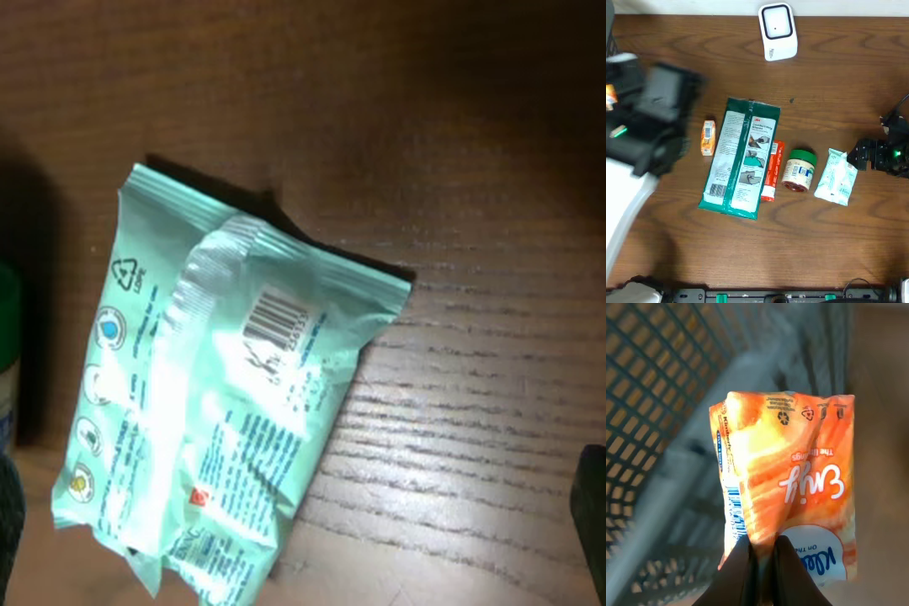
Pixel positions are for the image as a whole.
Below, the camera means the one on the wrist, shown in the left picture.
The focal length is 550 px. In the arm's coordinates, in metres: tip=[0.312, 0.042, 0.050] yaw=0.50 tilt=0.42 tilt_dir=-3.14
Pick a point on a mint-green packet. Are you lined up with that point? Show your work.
Mint-green packet: at (228, 405)
Spot straight below the gripper: (372, 377)
Error right in the image ≈ -0.035 m
Error up in the image ≈ -0.006 m
Image right, in the arm's axes = (cos(yaw), sin(yaw)) = (cos(0.50), sin(0.50)) = (0.878, 0.479)
Image up, in the arm's axes = (-sin(yaw), cos(yaw)) = (-0.479, 0.878)
Move = error right · image right + error up · image up = -0.035 · (0.878, 0.479) + (-0.006) · (-0.479, 0.878) = (-0.028, -0.022) m
New position = tip + move = (0.312, 0.042) + (-0.028, -0.022) = (0.284, 0.020) m
Distance to move = √((-0.028)² + (-0.022)²) = 0.036 m
Lined up (within 0.02 m)? 0.036 ≥ 0.02, so no
